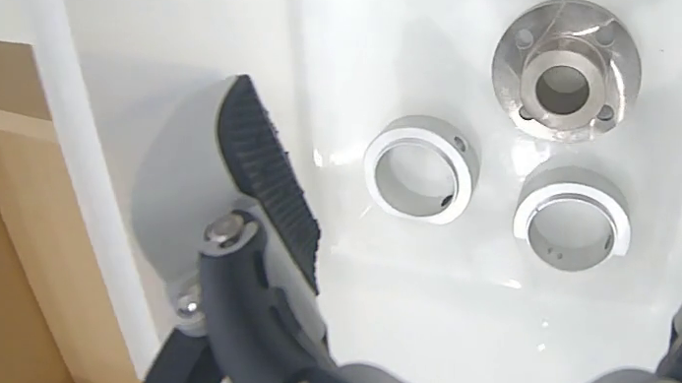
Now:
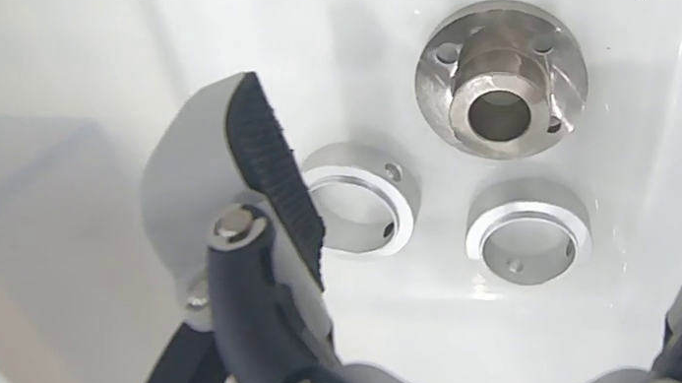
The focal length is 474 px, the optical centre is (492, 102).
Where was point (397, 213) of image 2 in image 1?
[458, 180]
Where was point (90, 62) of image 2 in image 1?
[231, 20]
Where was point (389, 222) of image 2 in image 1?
[449, 190]
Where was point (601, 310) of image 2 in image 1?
[631, 312]
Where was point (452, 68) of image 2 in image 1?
[527, 49]
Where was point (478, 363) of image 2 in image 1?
[506, 355]
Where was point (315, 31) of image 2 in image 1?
[417, 12]
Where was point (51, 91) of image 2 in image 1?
[193, 41]
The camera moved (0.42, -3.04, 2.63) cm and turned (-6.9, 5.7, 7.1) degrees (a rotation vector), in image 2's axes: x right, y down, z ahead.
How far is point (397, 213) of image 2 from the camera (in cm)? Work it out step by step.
In image 1: (458, 180)
Lens distortion: small
Corrected for the turn = (458, 180) rotated by (6.9, -5.7, -7.1) degrees = (417, 129)
Shift in y = 129 − 213 = -84 px
Pixels from centre = 129 − 102 = 27 px
Depth = (focal length × move down − pixels from centre × move ahead) / shift = (474 × (-3.04) − 27 × 2.63) / (-84) = (-1440.96 − 71.01) / (-84) = -1511.97 / (-84) = 18.0 cm
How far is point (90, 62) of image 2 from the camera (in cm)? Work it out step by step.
In image 1: (231, 20)
Lens distortion: too large to triangulate
Depth ≈ 16.6 cm
